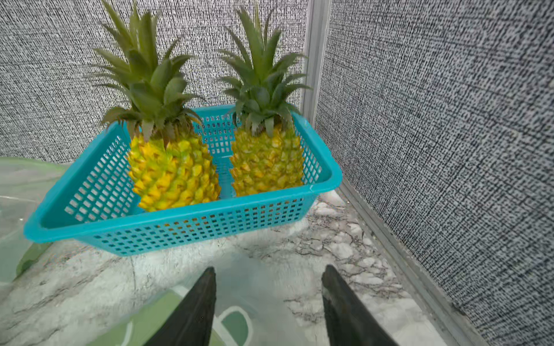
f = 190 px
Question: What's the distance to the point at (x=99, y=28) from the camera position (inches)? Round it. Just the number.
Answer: 15

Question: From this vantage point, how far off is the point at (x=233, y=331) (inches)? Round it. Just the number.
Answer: 9

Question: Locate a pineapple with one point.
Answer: (x=174, y=176)

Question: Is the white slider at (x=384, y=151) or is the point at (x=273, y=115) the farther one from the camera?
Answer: White slider not visible

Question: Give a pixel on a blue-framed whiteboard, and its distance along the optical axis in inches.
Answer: Not in view

